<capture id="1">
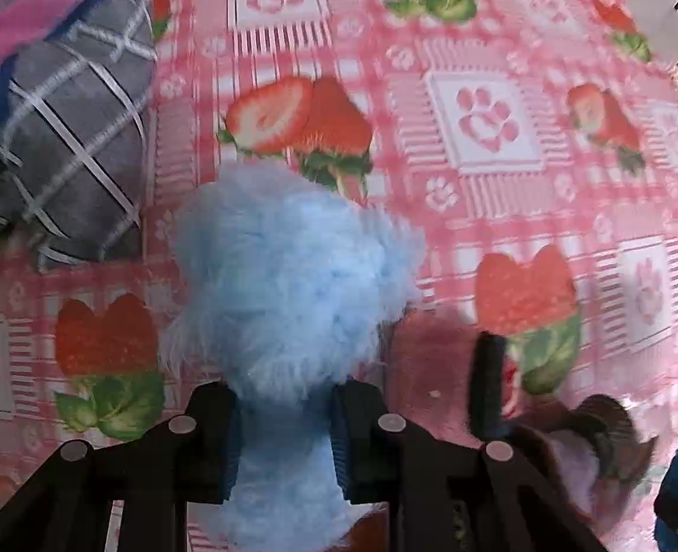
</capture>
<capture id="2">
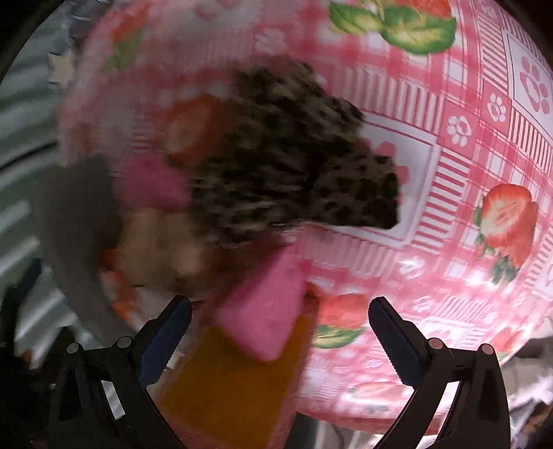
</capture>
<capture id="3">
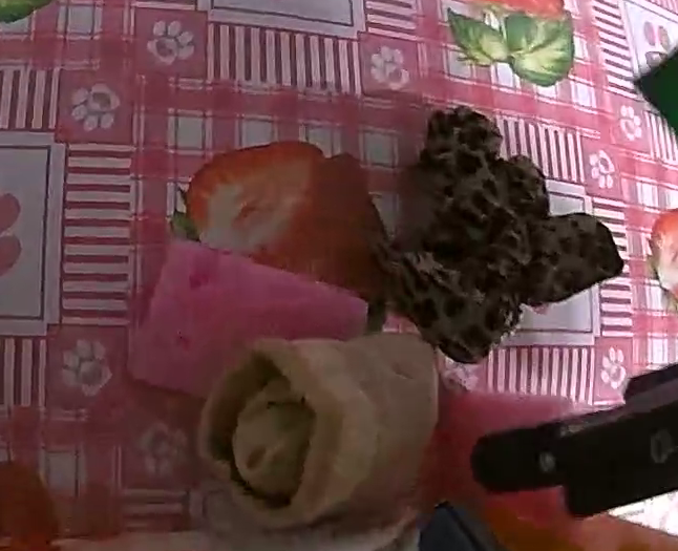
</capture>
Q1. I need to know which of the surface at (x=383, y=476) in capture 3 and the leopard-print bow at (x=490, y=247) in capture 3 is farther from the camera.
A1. leopard-print bow at (x=490, y=247) in capture 3

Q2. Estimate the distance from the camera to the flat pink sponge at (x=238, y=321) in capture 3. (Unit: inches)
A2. 8.2

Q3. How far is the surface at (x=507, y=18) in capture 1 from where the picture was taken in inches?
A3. 8.5

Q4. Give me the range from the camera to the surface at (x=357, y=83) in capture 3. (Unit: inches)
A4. 10.4

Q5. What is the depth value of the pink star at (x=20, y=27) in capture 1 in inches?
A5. 4.7

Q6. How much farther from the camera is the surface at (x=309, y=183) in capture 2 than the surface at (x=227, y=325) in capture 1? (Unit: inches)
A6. 1.0

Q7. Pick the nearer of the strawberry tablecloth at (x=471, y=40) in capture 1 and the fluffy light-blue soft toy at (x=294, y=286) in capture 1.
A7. fluffy light-blue soft toy

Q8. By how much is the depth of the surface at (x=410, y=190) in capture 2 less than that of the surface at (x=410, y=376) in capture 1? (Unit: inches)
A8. 1.3

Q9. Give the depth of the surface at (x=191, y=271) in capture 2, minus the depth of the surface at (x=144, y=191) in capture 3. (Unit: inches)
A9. -3.8

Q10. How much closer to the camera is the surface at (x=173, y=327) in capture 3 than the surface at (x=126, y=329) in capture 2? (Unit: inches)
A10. 1.6

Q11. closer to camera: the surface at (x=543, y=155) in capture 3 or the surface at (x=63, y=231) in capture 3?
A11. surface at (x=63, y=231) in capture 3

